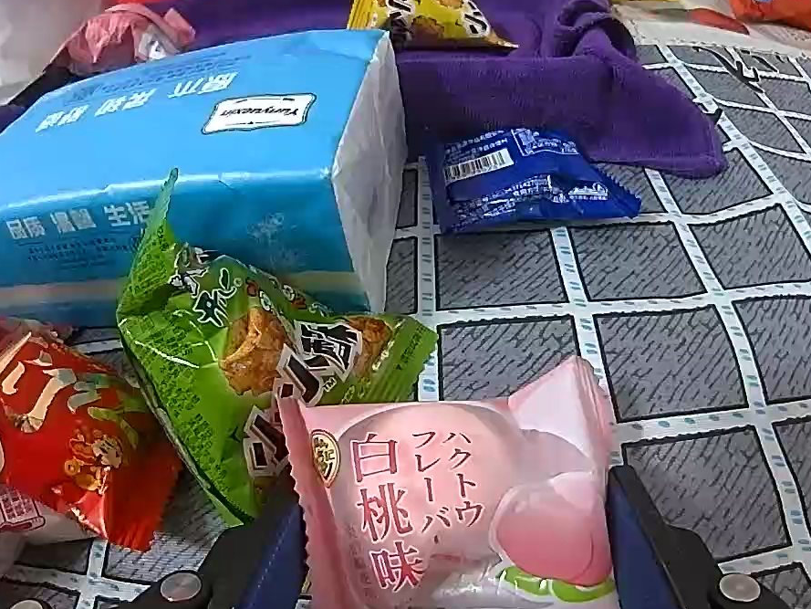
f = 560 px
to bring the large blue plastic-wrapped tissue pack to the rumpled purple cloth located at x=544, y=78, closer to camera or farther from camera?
Farther.

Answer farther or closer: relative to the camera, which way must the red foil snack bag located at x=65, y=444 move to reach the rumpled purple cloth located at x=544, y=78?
Farther.

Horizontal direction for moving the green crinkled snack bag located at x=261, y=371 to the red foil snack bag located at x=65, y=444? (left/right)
Left.

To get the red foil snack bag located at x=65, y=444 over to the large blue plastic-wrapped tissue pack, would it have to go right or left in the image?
Right.

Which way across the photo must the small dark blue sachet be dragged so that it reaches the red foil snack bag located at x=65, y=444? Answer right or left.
Left.

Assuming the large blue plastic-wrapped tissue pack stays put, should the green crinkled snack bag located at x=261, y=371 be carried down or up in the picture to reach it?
Up.

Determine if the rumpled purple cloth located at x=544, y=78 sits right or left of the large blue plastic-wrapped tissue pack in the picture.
Right.

